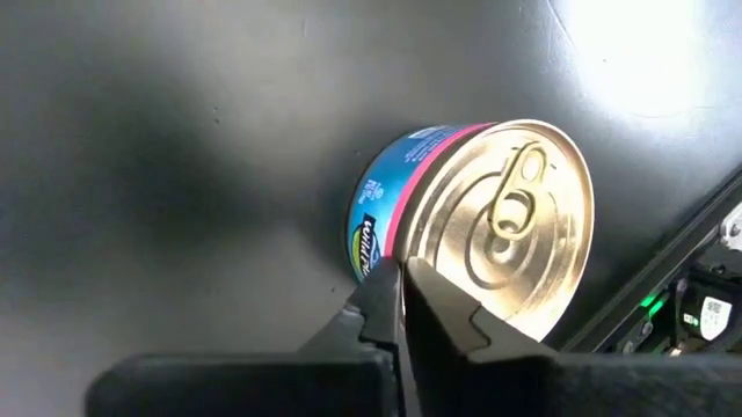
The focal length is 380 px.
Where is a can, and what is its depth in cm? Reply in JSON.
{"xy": [472, 197], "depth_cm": 11.3}
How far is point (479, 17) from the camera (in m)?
0.142
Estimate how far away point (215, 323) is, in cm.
11.8
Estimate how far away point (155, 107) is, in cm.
9.9
